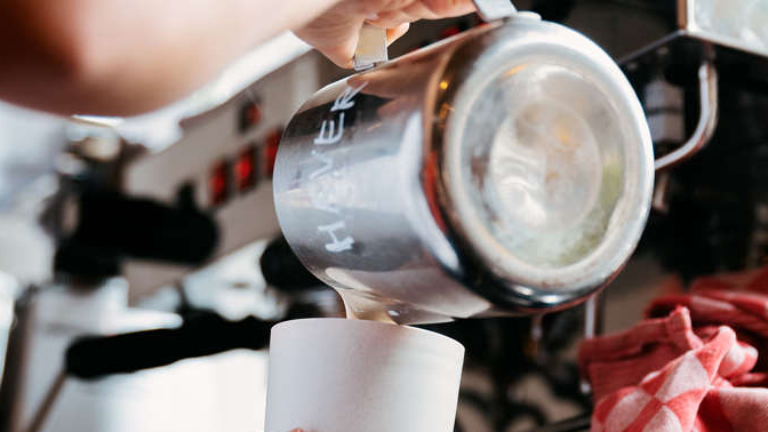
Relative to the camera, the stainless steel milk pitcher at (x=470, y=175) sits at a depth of 61.4 centimetres.
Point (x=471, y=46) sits 62.7 centimetres from the camera.
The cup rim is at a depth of 69.9 centimetres.
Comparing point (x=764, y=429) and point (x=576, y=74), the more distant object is point (x=764, y=429).
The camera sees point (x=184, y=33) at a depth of 57.3 centimetres.
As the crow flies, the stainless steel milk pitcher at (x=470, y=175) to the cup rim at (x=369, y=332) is 11.0 centimetres.
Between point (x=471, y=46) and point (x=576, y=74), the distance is 4.6 centimetres.
